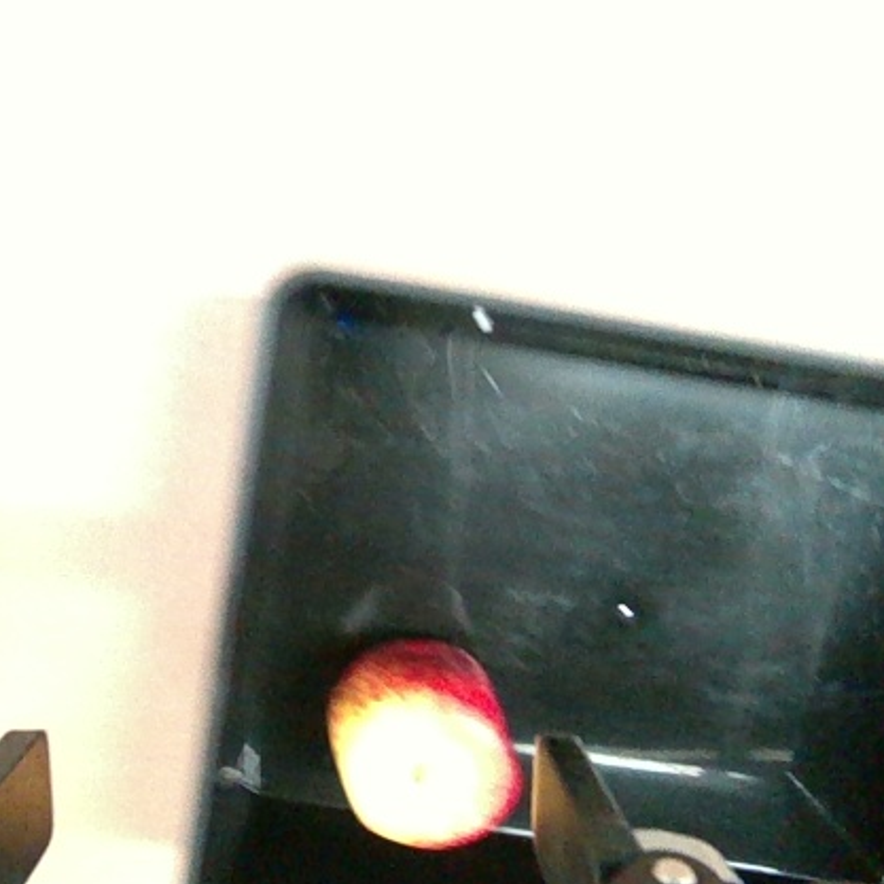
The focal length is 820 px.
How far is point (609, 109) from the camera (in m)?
0.31
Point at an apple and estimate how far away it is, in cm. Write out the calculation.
Pixel: (425, 755)
Endpoints: (389, 640), (452, 847)
Size in pixels = sqrt((452 - 389)^2 + (847 - 640)^2) = 216 px
True size ≈ 8.4 cm
Distance from the camera = focal length * true size / size in pixels = 820 * 8.4 / 216 = 31.9 cm
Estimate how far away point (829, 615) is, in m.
0.35
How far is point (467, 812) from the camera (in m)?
0.29
